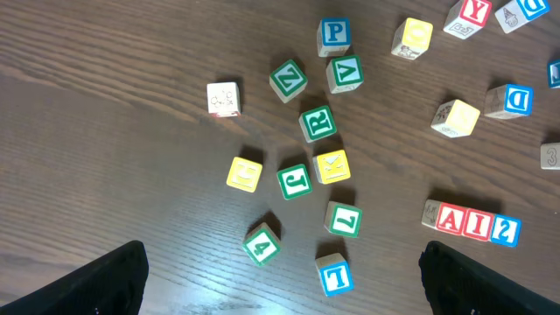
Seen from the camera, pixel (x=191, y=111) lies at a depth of 319 mm.
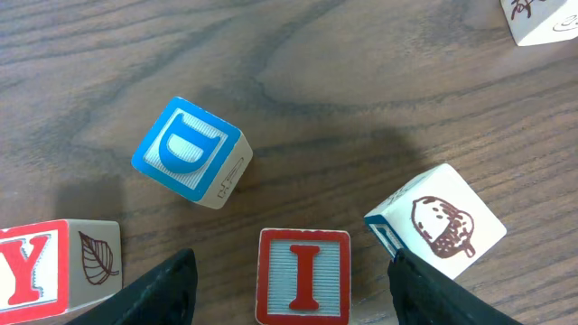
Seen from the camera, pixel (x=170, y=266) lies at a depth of 82 mm.
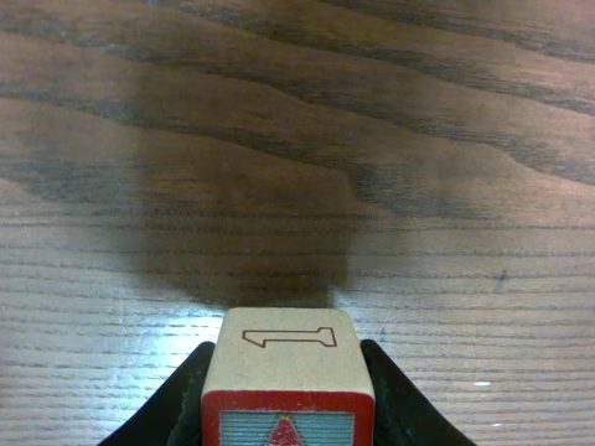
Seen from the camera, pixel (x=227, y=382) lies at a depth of 68 mm.
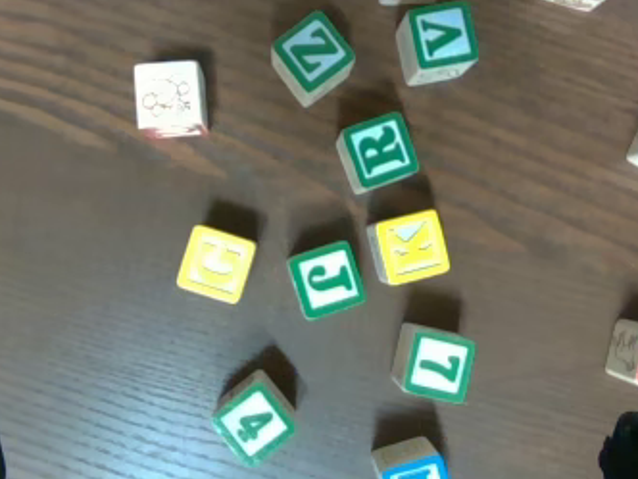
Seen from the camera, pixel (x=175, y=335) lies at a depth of 316 mm.
